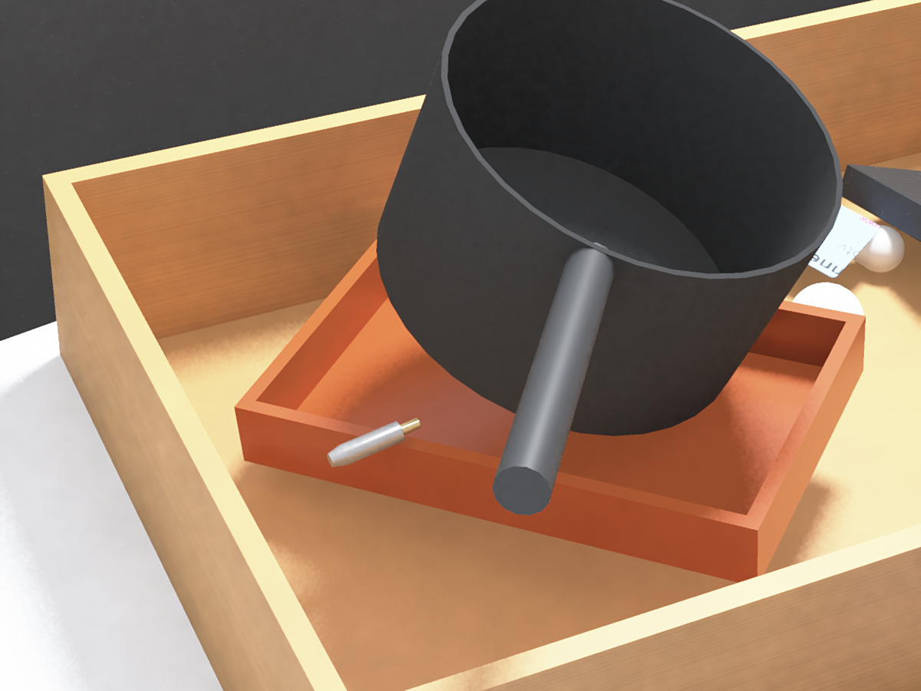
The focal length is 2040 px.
Distance of the pot at (625, 174) relative to the plug at (371, 442)? The distance is about 0.221 m.
How far from the surface at (844, 163) is the surface at (171, 233)? Roughly 0.450 m.
Given the surface at (886, 93) and the plug at (371, 442), return the one farther from the camera. The surface at (886, 93) is further away.
How far does the camera sit from the pot at (625, 174)? Depth: 1.092 m.
Depth of the surface at (260, 574) from the viewer? The camera is 0.845 m from the surface at (260, 574).
What's the distance to the surface at (844, 163) from the camera position? The camera is 1.300 m from the surface at (844, 163).
How far off is the surface at (338, 203) from whoever took this picture? That's 1.138 m.
